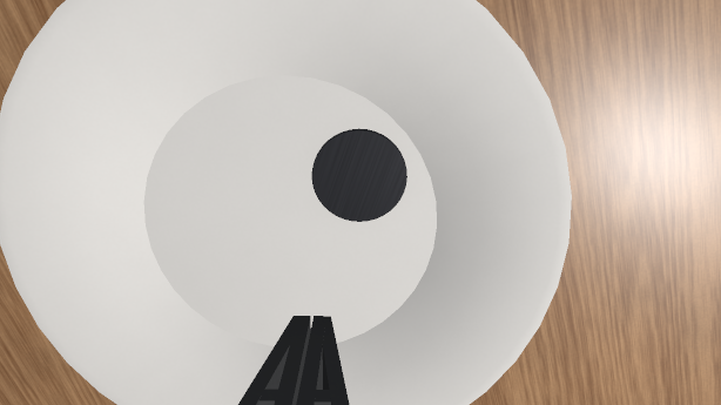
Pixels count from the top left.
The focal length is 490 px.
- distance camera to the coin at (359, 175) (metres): 0.131
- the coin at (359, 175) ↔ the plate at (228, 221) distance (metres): 0.039
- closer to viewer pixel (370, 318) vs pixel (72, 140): pixel (72, 140)
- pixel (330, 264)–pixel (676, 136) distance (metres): 0.102
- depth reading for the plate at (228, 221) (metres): 0.137
